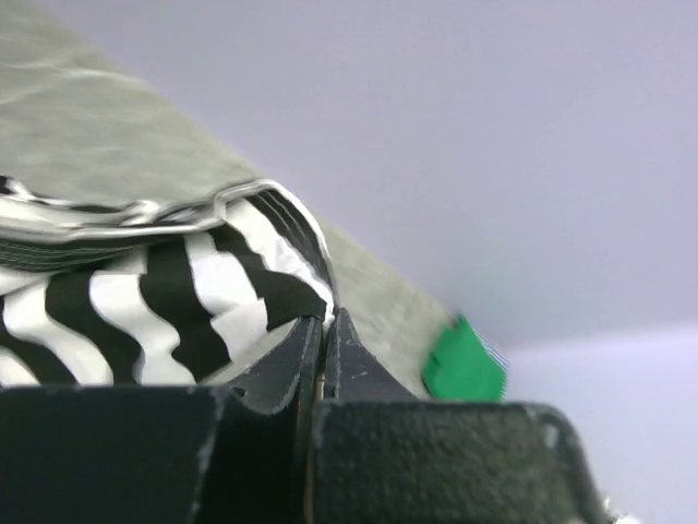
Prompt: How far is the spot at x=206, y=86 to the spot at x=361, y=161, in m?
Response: That's roughly 0.235 m.

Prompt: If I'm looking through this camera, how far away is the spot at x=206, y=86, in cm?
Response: Close to 57.5 cm.

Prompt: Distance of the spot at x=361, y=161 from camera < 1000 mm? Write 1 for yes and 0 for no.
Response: 1

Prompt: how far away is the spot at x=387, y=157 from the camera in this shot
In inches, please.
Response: 24.0 in from the camera.

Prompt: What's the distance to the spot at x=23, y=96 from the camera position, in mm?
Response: It's 491 mm away.

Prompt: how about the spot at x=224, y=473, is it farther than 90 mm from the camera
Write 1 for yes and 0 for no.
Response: 0

